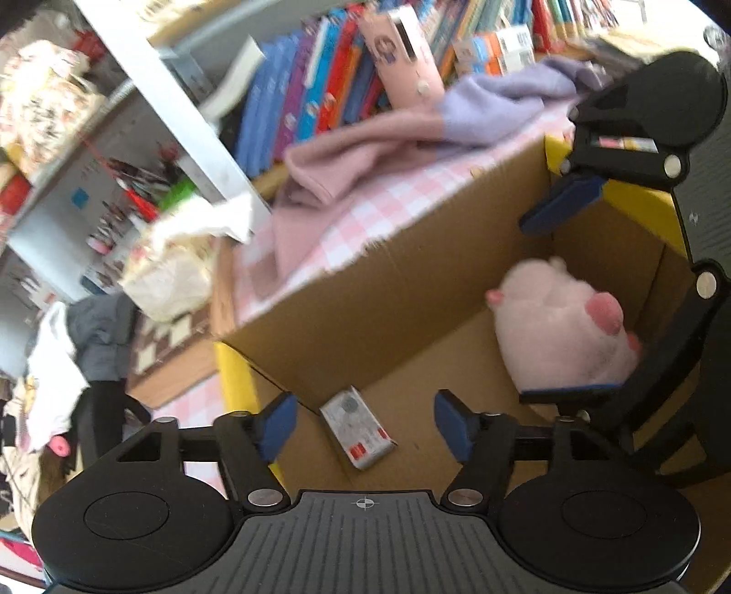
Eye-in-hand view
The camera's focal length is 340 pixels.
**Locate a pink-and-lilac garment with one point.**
(389, 136)

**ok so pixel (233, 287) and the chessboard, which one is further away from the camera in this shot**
pixel (233, 287)

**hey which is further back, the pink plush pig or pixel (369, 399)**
pixel (369, 399)

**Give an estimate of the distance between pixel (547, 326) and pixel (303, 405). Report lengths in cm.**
16.8

